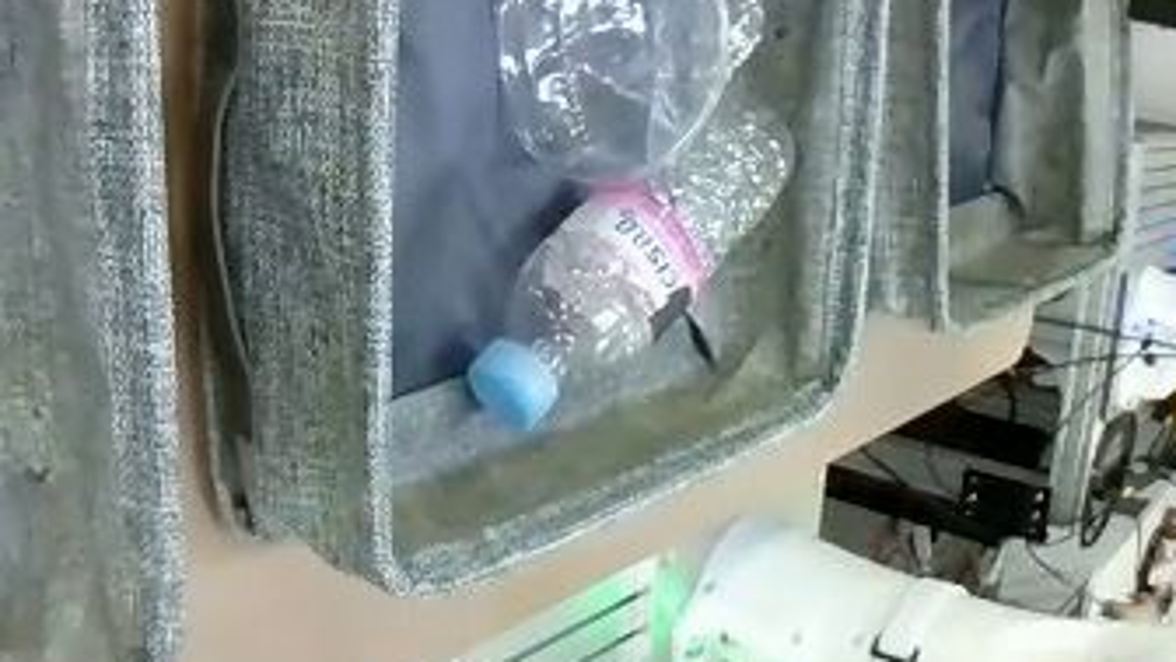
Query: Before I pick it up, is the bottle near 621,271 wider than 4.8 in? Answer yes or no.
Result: no
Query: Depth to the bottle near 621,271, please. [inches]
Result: 17.8 in
